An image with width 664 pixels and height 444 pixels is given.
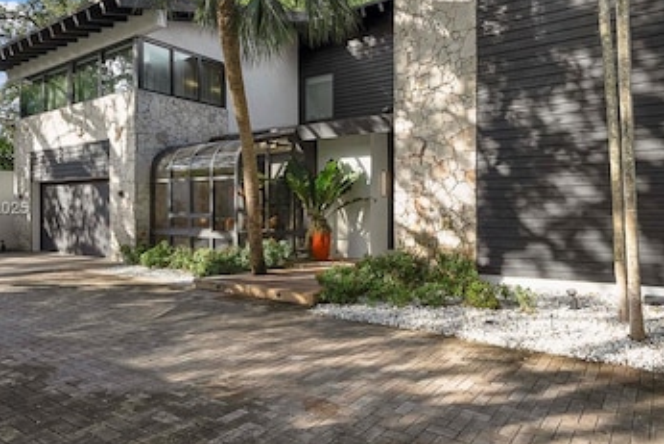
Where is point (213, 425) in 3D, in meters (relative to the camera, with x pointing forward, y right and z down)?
(3.64, -0.80, 1.45)

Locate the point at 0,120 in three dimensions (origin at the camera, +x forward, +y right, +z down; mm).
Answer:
(24696, -15048, -4807)

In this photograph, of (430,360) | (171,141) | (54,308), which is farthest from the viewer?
(171,141)

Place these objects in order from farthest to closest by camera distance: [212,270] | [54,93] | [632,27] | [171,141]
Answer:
[54,93]
[171,141]
[212,270]
[632,27]

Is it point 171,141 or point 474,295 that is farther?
point 171,141

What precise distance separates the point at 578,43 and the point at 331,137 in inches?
226

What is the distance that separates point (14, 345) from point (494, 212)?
6518 mm

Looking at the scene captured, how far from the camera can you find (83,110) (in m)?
14.7

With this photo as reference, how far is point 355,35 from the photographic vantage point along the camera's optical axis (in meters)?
12.7

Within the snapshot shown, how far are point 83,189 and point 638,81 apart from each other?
48.2ft

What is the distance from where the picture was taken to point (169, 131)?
13.5 m

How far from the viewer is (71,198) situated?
15.8 meters

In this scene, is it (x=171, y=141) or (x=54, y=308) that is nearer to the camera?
(x=54, y=308)

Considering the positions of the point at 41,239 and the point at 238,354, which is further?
the point at 41,239

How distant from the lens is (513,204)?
287 inches

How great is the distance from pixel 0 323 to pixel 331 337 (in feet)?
14.6

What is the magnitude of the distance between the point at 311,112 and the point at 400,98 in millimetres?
6203

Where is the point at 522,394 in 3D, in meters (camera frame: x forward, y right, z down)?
(3.79, 1.60, 1.42)

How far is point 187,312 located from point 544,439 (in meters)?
5.42

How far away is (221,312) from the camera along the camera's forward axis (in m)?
7.21

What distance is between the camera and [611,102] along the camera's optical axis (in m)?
4.90

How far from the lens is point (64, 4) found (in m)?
20.8

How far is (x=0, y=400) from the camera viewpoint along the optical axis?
4.33 meters
